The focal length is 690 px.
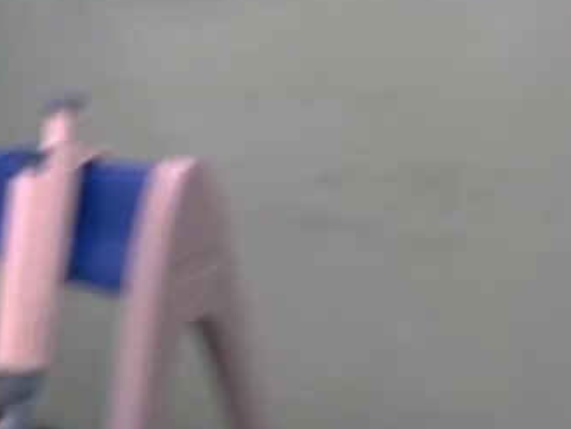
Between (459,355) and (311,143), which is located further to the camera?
(311,143)

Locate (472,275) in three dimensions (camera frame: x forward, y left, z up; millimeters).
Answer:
(663, -183, -60)

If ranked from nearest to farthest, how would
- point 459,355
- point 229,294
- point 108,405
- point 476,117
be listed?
1. point 229,294
2. point 476,117
3. point 459,355
4. point 108,405

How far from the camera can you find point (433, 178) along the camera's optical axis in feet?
2.196

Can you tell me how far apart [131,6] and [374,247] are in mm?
419

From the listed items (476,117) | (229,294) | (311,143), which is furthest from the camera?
(311,143)

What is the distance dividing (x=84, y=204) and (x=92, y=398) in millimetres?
698

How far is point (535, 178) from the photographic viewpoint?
619 mm

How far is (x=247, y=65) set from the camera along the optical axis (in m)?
0.764

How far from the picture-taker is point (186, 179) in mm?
330

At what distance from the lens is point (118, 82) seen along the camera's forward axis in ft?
2.858

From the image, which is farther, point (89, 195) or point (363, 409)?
point (363, 409)

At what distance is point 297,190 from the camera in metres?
0.754

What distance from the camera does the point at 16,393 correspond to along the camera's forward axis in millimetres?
354

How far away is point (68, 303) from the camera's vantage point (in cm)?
98.0

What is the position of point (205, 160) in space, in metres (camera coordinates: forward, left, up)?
(0.816, 0.094, 0.063)

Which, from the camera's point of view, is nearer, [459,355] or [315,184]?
[459,355]

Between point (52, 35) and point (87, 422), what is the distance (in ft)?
1.813

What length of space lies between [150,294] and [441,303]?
1.398ft

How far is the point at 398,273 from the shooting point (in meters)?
0.705

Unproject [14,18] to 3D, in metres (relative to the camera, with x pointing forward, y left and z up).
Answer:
(0.957, 0.373, 0.270)

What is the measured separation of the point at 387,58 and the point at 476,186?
0.153m

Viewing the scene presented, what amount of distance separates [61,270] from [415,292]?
423 mm
